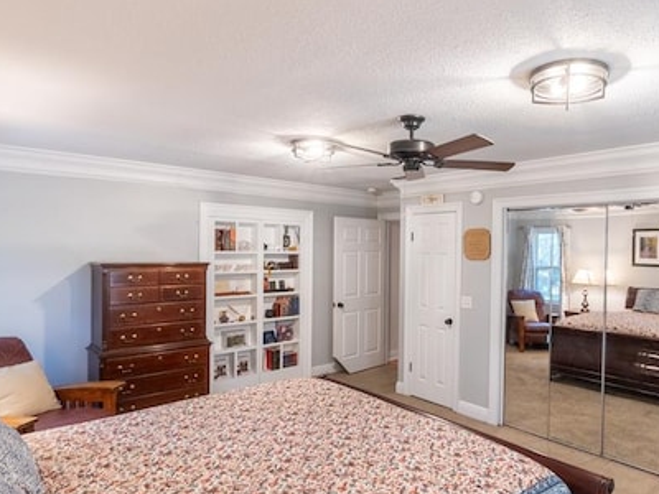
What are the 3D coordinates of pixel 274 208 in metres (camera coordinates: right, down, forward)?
(-0.57, -0.43, 5.35)

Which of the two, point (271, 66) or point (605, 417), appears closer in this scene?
point (271, 66)

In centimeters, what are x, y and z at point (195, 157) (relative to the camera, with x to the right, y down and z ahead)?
(-107, -74, 408)

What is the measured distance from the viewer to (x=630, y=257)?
10.6 ft

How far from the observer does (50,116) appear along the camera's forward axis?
9.68 ft

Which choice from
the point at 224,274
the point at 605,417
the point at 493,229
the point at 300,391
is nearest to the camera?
the point at 300,391

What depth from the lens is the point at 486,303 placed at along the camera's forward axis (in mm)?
4127

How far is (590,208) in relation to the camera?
3444 millimetres

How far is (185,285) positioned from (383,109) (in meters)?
2.59

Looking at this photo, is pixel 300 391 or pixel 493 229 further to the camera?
pixel 493 229

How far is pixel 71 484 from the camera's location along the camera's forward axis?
1.88 meters

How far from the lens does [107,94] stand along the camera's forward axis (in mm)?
2502

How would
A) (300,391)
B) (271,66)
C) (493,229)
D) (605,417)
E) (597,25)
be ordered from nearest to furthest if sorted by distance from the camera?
(597,25)
(271,66)
(300,391)
(605,417)
(493,229)

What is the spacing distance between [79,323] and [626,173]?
15.0 feet

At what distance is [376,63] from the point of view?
74.2 inches

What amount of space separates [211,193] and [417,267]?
224 centimetres

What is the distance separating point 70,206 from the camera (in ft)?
13.9

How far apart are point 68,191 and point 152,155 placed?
774 mm

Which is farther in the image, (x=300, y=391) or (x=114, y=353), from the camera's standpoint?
(x=114, y=353)

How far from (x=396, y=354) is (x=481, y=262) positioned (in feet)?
8.94

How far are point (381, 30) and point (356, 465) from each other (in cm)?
164

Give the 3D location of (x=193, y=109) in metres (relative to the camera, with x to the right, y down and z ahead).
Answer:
(-0.71, -0.74, 2.68)

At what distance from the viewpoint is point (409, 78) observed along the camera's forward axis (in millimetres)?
2018
